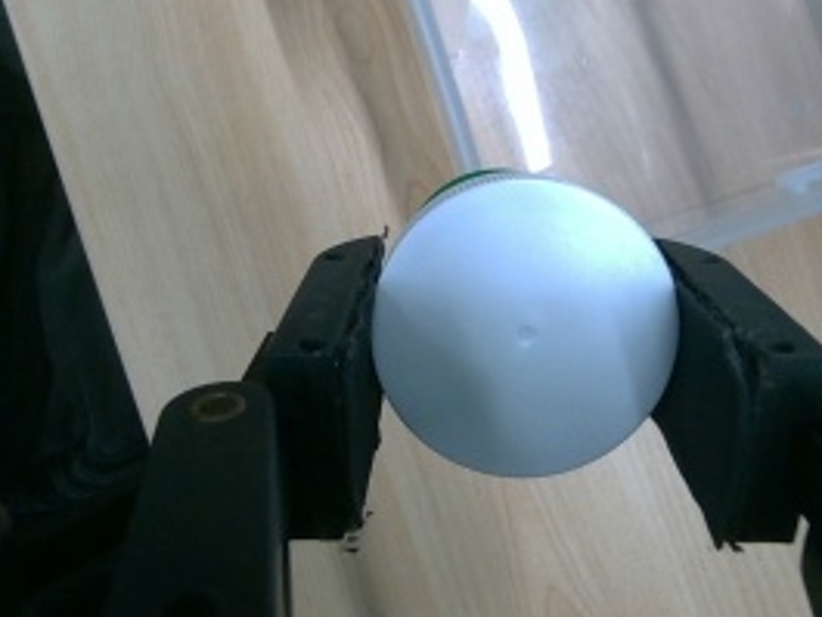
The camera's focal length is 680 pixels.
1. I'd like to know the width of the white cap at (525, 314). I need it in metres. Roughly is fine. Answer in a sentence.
In reality, the white cap at (525, 314) is 0.04 m wide.
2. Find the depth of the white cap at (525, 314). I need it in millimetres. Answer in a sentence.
The white cap at (525, 314) appears at a camera distance of 85 mm.
